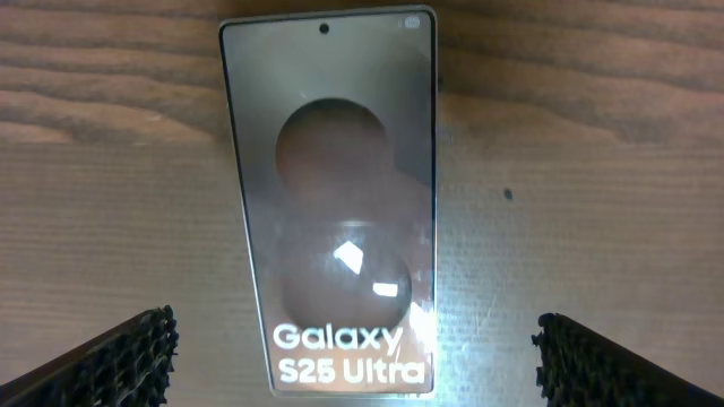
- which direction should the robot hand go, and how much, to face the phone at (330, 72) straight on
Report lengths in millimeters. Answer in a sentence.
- I'd say 12 mm to the left and 56 mm up.
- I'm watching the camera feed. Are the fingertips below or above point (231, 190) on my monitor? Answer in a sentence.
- The fingertips appear below point (231, 190) in the image.
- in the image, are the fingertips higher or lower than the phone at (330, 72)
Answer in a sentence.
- In the image, the fingertips appear lower than the phone at (330, 72).
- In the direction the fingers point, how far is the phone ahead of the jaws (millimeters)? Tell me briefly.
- The phone: 68 mm.
